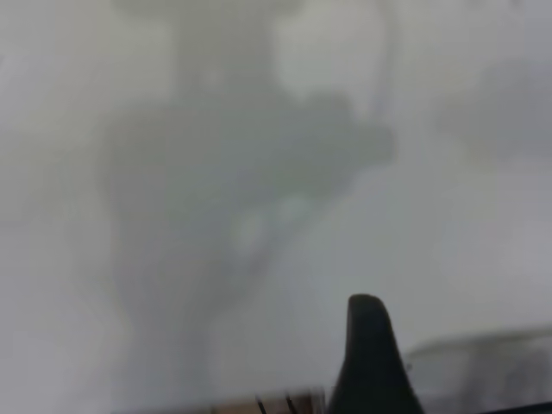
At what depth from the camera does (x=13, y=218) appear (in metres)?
0.303

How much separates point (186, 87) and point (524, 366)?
0.931 feet

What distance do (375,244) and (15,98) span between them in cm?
21.8

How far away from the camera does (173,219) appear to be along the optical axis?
0.309 m

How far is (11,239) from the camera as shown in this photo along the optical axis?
1.006ft

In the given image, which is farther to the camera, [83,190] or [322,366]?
[322,366]

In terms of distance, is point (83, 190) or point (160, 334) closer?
point (83, 190)

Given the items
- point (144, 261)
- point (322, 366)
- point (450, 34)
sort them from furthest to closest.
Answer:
point (322, 366) → point (144, 261) → point (450, 34)

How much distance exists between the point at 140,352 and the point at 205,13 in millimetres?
207

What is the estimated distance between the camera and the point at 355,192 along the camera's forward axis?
311 mm

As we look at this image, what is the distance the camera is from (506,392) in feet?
1.197

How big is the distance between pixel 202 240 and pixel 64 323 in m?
0.101

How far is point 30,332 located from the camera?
1.070 feet

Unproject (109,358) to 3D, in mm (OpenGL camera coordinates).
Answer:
(-109, -92, -336)

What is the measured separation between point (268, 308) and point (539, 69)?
209mm

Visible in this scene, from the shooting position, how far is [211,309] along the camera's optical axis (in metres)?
0.329

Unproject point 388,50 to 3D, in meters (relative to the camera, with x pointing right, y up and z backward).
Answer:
(0.058, 0.088, -0.288)

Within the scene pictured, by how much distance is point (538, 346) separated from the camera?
13.94 inches

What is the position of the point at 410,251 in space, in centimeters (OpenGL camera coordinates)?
(7.9, -2.4, -32.5)

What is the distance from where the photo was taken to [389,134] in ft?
0.991

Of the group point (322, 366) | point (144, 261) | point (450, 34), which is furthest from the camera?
point (322, 366)

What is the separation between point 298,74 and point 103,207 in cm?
13.4
